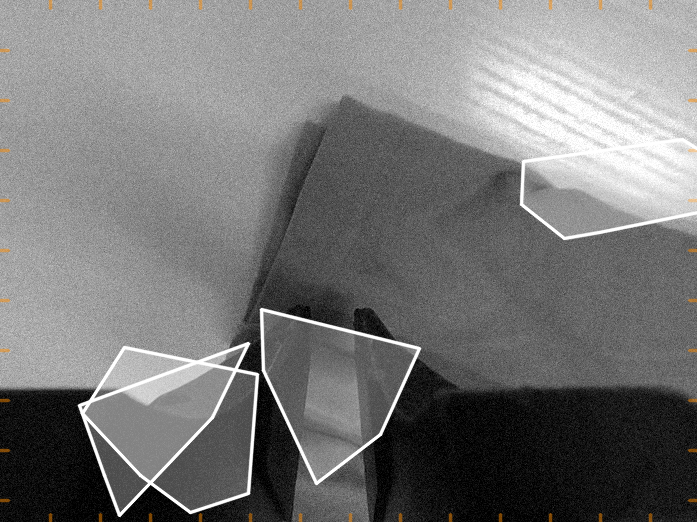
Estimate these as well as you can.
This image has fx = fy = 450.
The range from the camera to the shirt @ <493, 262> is 15.9 cm.
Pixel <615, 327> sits 16.1 cm from the camera.
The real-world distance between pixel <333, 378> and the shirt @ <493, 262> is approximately 7.4 cm.
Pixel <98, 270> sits 17.3 cm from the camera.
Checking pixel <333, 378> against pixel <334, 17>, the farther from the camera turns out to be pixel <333, 378>.
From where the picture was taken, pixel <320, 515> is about 18.5 cm away.
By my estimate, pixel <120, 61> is 15.4 cm from the camera.
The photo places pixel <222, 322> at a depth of 17.5 cm.
